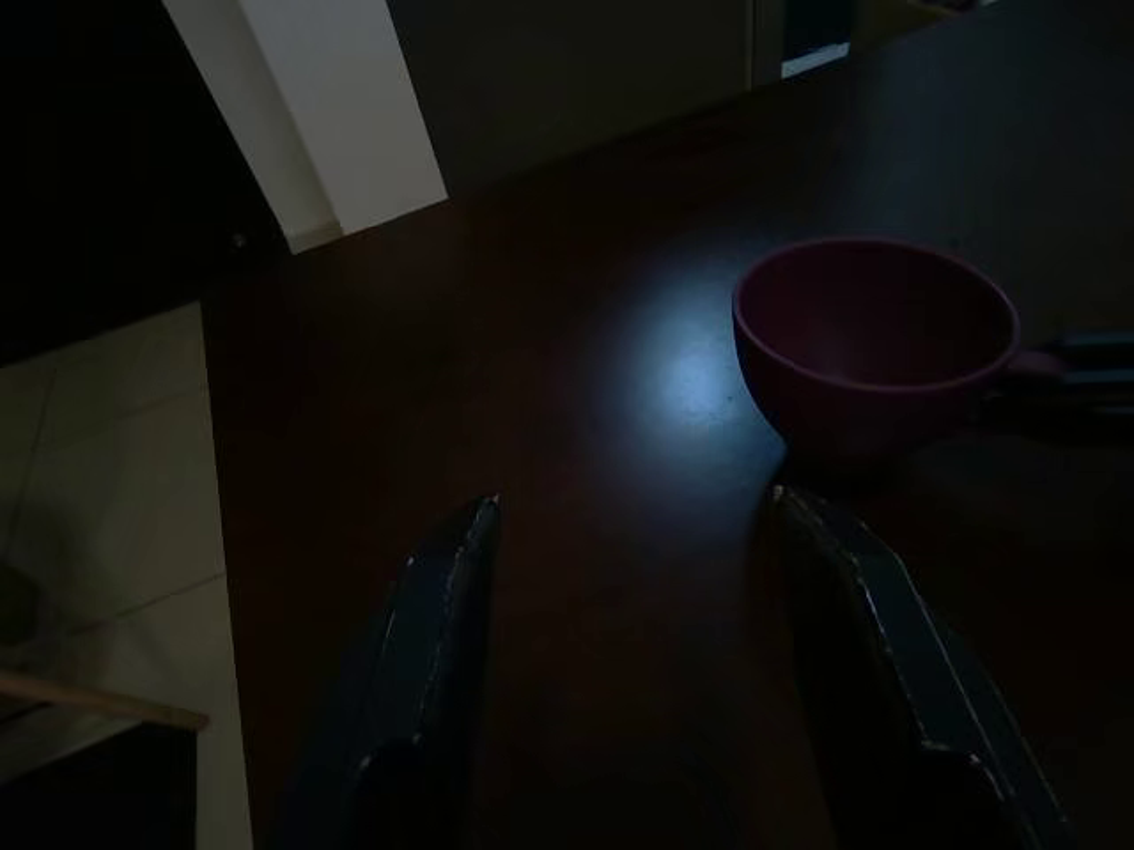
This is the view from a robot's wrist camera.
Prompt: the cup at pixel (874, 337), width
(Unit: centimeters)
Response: 9.2 centimeters

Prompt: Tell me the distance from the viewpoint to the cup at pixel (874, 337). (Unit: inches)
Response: 11.7 inches

